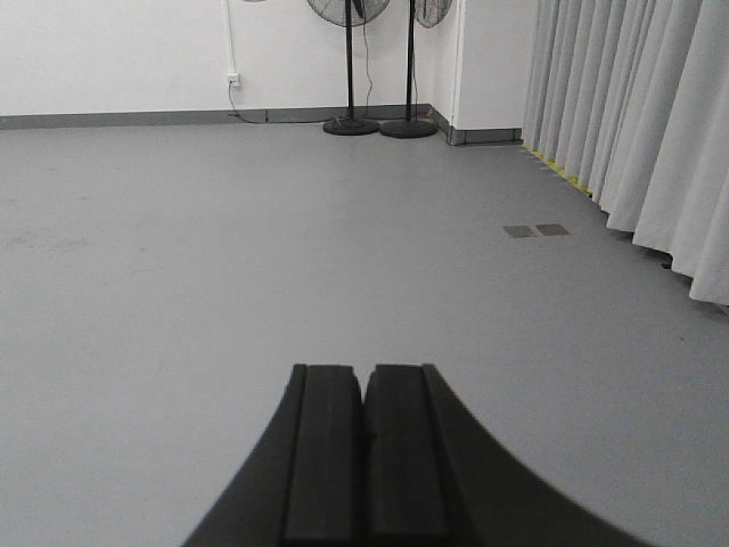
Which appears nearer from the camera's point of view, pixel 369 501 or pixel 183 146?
pixel 369 501

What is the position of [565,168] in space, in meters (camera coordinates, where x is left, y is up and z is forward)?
(-0.999, 0.430, 2.804)

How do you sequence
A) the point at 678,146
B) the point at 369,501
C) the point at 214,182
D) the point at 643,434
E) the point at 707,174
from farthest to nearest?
the point at 214,182 → the point at 678,146 → the point at 707,174 → the point at 643,434 → the point at 369,501

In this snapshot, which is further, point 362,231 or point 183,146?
point 183,146

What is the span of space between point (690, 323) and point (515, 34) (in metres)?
2.058

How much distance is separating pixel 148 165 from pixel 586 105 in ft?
7.581

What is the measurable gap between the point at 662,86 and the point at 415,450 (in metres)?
2.213

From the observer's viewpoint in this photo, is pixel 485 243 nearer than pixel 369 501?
No

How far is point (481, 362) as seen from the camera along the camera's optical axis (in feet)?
5.184

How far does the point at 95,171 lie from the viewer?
3115 millimetres

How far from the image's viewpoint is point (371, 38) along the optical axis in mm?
3794

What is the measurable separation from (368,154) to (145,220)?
136.8 cm

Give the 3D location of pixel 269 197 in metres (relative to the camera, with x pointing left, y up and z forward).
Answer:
(0.458, 0.277, 2.732)

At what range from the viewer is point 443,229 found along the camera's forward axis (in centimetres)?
237.2

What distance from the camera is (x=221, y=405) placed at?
1.440m

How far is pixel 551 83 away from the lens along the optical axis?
115.71 inches

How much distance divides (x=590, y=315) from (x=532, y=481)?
1827mm

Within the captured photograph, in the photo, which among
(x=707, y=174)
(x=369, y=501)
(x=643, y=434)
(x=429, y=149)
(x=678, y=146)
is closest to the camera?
(x=369, y=501)

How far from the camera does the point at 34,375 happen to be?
155.4 centimetres

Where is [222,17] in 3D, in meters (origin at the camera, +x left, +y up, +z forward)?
(0.922, 1.553, 3.710)

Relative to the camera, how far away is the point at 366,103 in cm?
398.2

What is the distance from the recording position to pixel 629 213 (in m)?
2.183

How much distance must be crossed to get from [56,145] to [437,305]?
291.6cm
